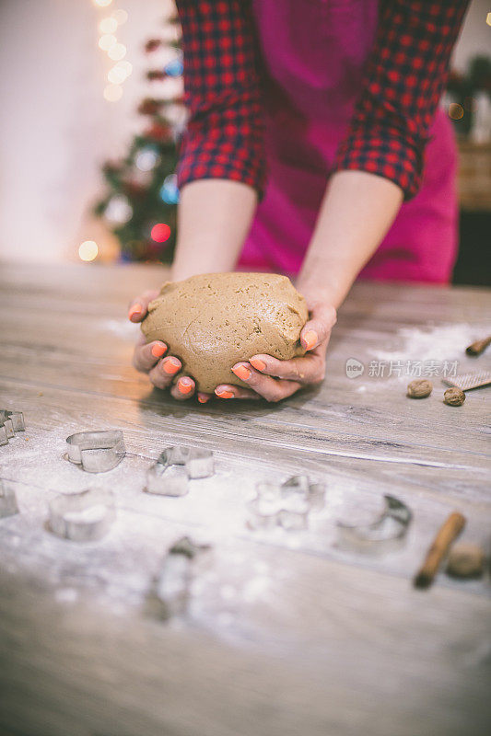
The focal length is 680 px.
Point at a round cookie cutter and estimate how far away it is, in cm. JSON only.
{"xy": [82, 514], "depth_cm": 42.0}
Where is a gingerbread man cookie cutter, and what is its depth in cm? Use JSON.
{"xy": [178, 470], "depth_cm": 46.9}
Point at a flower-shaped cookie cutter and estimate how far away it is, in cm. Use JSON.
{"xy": [285, 503], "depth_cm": 42.5}
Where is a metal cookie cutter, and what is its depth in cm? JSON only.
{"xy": [176, 578], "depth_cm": 37.1}
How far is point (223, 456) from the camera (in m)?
0.49
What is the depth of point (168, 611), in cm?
35.6
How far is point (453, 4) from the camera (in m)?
0.64
